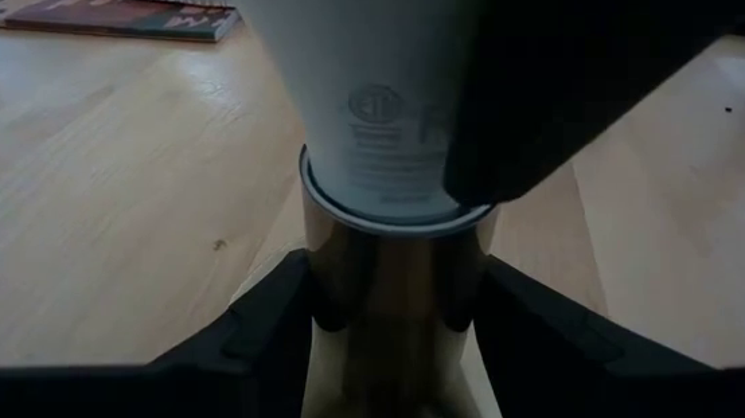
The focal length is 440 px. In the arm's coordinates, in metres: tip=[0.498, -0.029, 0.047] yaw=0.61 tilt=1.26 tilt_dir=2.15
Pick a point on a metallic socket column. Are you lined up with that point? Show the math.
Metallic socket column: pixel (397, 273)
Where the gripper would land if lowered straight down: (371, 371)
Offset right in the picture ≈ -0.004 m
Offset up in the picture ≈ -0.024 m, after correcting for the viewing angle (in raw pixels, the point is above the landing spot)
Picture right, in the arm's axes = (cos(yaw), sin(yaw)) = (cos(0.61), sin(0.61)) = (0.820, 0.573)
Picture up, in the arm's axes = (-sin(yaw), cos(yaw)) = (-0.573, 0.820)
Move = offset right × picture right + offset up × picture up = -0.004 × (0.820, 0.573) + (-0.024) × (-0.573, 0.820) = (0.010, -0.022) m
Target = tip + move = (0.498, -0.029) + (0.010, -0.022) = (0.508, -0.051) m
Distance to move = √(0.010² + (-0.022)²) = 0.024 m
Lined up (within 0.02 m)? 0.024 ≥ 0.02, so no
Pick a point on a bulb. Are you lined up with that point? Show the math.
Bulb: pixel (362, 16)
Where the gripper would land if lowered straight down: (371, 371)
Offset right in the picture ≈ -0.014 m
Offset up in the picture ≈ -0.025 m, after correcting for the viewing angle (in raw pixels, the point is above the landing spot)
Picture right, in the arm's axes = (cos(yaw), sin(yaw)) = (cos(0.61), sin(0.61)) = (0.820, 0.573)
Picture up, in the arm's axes = (-sin(yaw), cos(yaw)) = (-0.573, 0.820)
Move = offset right × picture right + offset up × picture up = -0.014 × (0.820, 0.573) + (-0.025) × (-0.573, 0.820) = (0.003, -0.029) m
Target = tip + move = (0.498, -0.029) + (0.003, -0.029) = (0.501, -0.058) m
Distance to move = √(0.003² + (-0.029)²) = 0.029 m
Lined up (within 0.02 m)? 0.029 ≥ 0.02, so no
